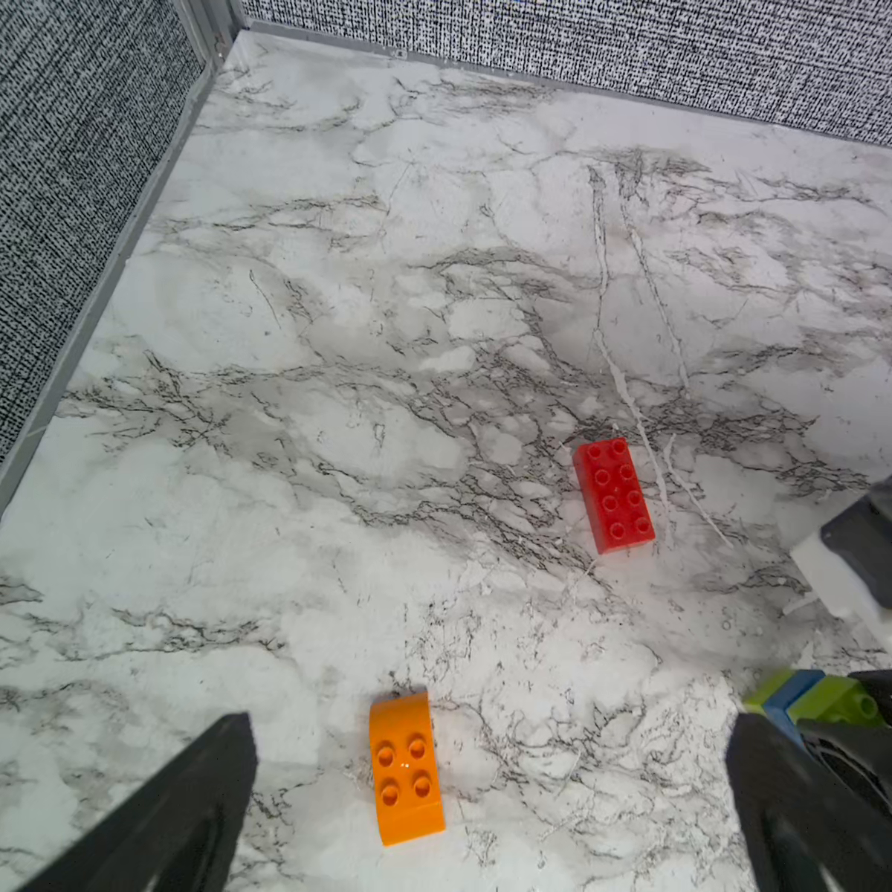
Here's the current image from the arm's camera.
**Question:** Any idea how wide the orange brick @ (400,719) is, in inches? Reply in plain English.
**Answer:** It's about 1.2 inches across.

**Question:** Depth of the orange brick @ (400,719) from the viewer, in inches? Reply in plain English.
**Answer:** About 10.1 inches.

